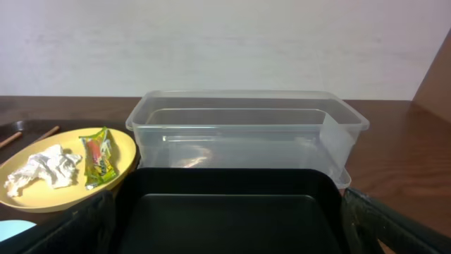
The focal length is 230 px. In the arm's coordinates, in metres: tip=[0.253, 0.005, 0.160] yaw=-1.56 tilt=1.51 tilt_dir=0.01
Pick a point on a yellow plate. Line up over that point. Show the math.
Yellow plate: at (41, 200)
Spot straight below the gripper: below the picture
Offset right in the picture ≈ -0.241 m
Offset up in the picture ≈ 0.150 m
Picture right, in the arm's axes = (cos(yaw), sin(yaw)) = (cos(-1.56), sin(-1.56)) = (0.011, -1.000)
Picture up, in the arm's axes = (-sin(yaw), cos(yaw)) = (1.000, 0.011)
Move = offset right · picture right + offset up · picture up = -0.241 · (0.011, -1.000) + 0.150 · (1.000, 0.011) = (0.147, 0.243) m
Goal = tip + move = (0.253, 0.005) + (0.147, 0.243) = (0.400, 0.248) m
Distance to move = √(0.147² + 0.243²) = 0.284 m
Already lined up (within 0.02 m)? 0.284 ≥ 0.02, so no
